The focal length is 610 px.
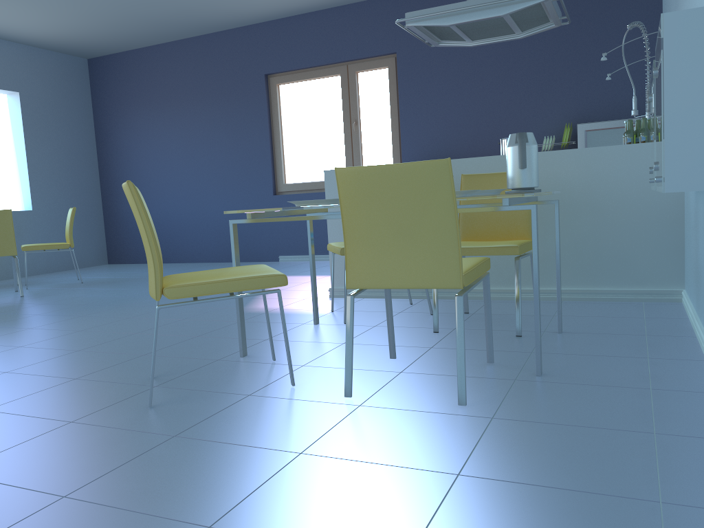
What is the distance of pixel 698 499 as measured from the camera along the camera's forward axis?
115 centimetres

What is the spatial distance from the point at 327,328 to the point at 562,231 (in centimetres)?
137

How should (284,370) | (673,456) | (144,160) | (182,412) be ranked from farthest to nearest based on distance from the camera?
(144,160)
(284,370)
(182,412)
(673,456)

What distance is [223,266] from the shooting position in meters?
6.43

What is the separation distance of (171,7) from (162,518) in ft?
18.1

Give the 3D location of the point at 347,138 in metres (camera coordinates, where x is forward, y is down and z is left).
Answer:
(6.13, -1.26, 0.04)

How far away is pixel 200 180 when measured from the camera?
6888 mm

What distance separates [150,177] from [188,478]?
20.8 feet

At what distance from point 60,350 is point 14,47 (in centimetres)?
514

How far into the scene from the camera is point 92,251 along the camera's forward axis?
24.3ft

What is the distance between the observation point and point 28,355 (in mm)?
2722

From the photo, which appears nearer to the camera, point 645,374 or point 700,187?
point 700,187

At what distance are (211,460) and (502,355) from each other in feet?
3.94

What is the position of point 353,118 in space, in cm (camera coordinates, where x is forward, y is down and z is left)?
(607, -145, -2)

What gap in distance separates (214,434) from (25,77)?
6.41m

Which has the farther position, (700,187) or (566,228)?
(566,228)

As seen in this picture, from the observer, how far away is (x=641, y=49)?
492 centimetres

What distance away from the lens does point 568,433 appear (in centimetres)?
150

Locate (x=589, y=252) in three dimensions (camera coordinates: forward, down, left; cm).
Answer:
(320, -6, -125)

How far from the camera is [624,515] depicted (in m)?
1.11

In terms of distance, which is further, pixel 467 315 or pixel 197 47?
pixel 197 47

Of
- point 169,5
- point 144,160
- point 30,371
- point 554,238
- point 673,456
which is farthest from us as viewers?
point 144,160

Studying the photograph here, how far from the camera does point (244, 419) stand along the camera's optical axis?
1731mm
